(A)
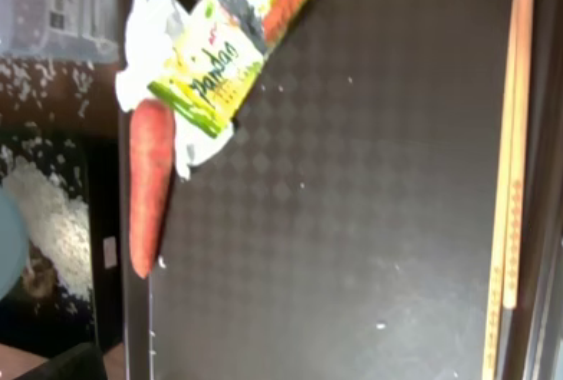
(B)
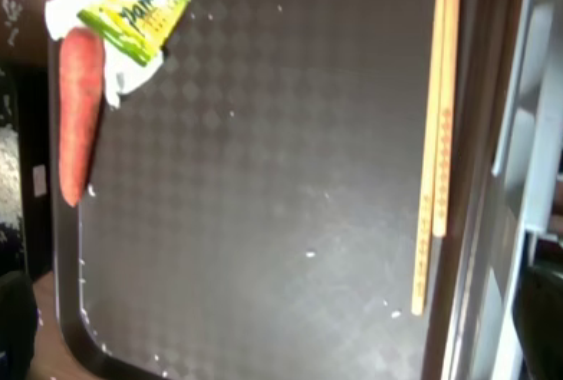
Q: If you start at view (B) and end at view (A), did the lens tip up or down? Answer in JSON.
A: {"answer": "up"}
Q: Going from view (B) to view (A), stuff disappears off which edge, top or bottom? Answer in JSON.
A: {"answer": "bottom"}
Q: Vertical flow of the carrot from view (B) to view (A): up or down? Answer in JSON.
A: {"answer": "down"}
